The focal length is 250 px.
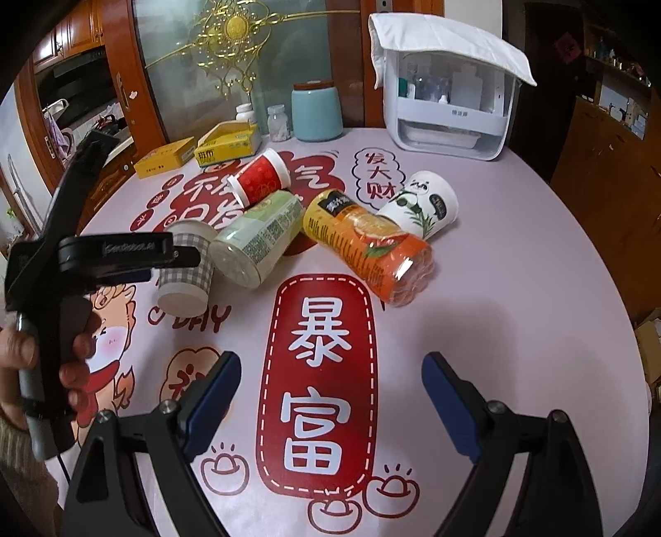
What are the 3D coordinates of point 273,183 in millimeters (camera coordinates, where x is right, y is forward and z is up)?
(-82, 329, 143)

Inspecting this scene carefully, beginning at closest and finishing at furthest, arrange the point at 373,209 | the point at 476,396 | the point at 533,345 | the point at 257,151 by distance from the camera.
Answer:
the point at 476,396 < the point at 533,345 < the point at 373,209 < the point at 257,151

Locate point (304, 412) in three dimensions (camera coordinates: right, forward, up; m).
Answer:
(-0.021, 0.181, -0.101)

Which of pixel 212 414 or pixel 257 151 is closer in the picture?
pixel 212 414

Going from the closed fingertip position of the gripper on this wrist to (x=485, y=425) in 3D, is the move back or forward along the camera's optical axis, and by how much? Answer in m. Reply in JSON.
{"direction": "back", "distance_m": 0.065}

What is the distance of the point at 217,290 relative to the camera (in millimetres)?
259

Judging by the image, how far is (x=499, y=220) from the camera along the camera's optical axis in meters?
0.306

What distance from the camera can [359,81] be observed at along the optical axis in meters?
0.470

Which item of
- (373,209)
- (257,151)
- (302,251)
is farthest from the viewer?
(257,151)

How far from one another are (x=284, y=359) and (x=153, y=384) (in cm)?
14.4

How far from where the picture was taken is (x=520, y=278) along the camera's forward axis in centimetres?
24.3

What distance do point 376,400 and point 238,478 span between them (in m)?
0.131

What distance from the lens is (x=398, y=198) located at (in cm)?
24.6

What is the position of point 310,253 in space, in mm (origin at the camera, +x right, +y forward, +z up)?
(-24, 284, 35)

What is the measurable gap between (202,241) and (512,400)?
33.6cm

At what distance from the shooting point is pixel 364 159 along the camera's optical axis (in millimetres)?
424

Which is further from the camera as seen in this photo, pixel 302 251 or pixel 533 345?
pixel 302 251

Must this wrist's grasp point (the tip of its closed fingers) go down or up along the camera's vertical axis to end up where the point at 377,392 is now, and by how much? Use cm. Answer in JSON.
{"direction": "down", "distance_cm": 5.0}

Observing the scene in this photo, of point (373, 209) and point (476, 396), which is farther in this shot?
point (373, 209)

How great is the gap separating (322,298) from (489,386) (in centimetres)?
18.0

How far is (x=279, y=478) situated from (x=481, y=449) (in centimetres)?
15.8

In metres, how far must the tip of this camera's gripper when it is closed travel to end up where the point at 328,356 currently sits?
0.084

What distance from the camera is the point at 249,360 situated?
21.0 cm

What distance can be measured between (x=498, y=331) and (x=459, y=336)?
4.6 cm

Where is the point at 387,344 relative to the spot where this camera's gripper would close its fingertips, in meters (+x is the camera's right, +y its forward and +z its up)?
(0.047, 0.083, -0.016)

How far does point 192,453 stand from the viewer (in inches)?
2.38

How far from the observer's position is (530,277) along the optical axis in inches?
9.56
